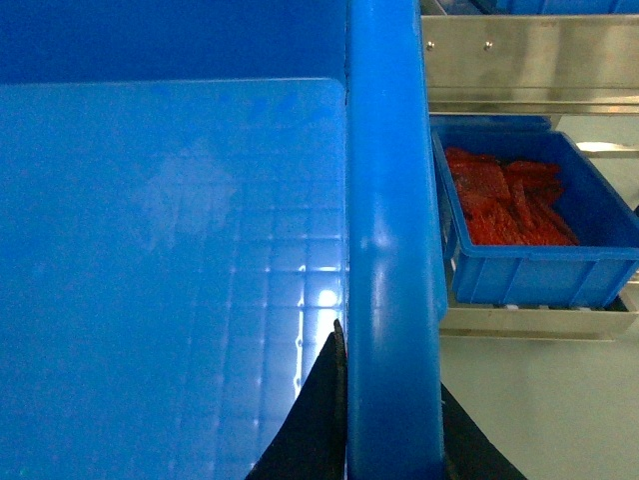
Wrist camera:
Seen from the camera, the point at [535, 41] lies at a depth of 435 millimeters.
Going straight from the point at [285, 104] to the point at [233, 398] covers 198 millimeters.
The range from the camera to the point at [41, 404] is 223 millimeters.
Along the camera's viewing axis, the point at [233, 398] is 216 millimeters out.
